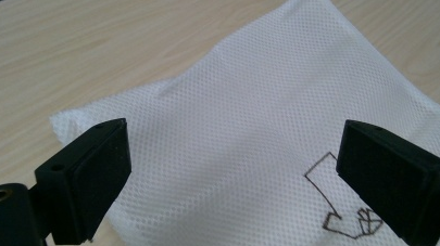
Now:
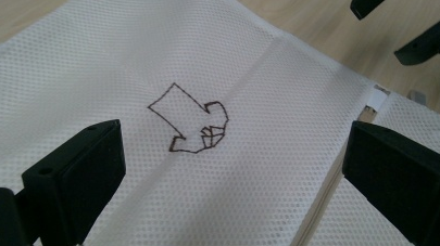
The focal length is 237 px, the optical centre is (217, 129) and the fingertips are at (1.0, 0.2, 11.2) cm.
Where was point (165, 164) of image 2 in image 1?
[321, 243]
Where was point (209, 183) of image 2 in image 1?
out of view
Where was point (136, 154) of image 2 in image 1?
[290, 225]
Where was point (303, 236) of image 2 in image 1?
out of view
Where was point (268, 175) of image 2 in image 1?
out of view
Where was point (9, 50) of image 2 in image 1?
[172, 90]
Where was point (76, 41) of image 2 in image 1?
[230, 91]
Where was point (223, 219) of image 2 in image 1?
out of view
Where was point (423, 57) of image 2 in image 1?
out of view
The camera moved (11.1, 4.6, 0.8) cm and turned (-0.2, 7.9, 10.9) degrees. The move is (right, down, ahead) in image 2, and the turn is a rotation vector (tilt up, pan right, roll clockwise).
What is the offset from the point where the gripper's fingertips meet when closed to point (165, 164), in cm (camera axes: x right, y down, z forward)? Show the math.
In image 1: (321, 243)
Lens distortion: small
Corrected for the turn = (321, 243) rotated by (0.2, -7.9, -10.9) degrees = (302, 218)
Shift in x = 302 − 165 = 137 px
Pixels from centre = 302 − 217 = 85 px
Depth = (focal length × move right − pixels from centre × move ahead) / shift = (237 × 11.1 − 85 × 0.8) / 137 = (2630.7 − 68) / 137 = 2562.7 / 137 = 18.7 cm
Right of the camera = (x − centre x) × depth / focal length = (165 − 217) × 18.7 / 237 = -4.1 cm
Down from the camera = (y − centre y) × depth / focal length = (164 − 129) × 18.7 / 237 = 2.8 cm
Offset = (right, down, depth) − fingertips = (-4.1, 2.8, 18.7) − (1.0, 0.2, 11.2) = (-5.1, 2.6, 7.5) cm
If I closed now, would that point be between the fingertips? no
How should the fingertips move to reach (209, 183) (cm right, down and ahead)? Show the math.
In image 1: out of view, so can't triangulate
Depth ≈ 18.1 cm
Right of the camera = (x − centre x) × depth / focal length = (209 − 217) × 18.1 / 237 = -0.6 cm
Down from the camera = (y − centre y) × depth / focal length = (183 − 129) × 18.1 / 237 = 4.1 cm
Offset = (right, down, depth) − fingertips = (-0.6, 4.1, 18.1) − (1.0, 0.2, 11.2) = (-1.6, 3.9, 6.9) cm
If I closed now, would that point be between the fingertips? no
